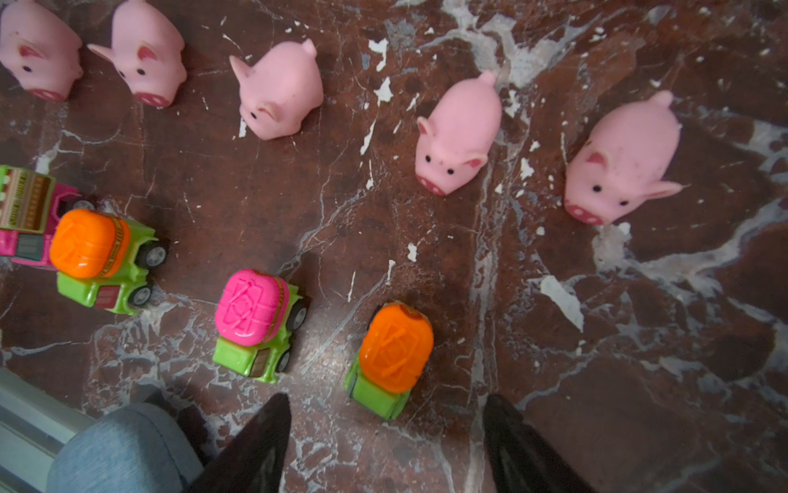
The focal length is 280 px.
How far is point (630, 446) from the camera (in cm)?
12.4
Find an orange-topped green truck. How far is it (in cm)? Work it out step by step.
Pixel: (105, 250)
Opposite edges: (95, 306), (116, 217)
Span in pixels = sqrt((116 - 95)^2 + (306 - 217)^2) = 91 px
Actual span: about 4.3 cm
Depth = focal length * actual span / span in pixels = 280 * 4.3 / 91 = 13.2 cm
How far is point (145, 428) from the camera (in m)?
0.13
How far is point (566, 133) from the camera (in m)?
0.14
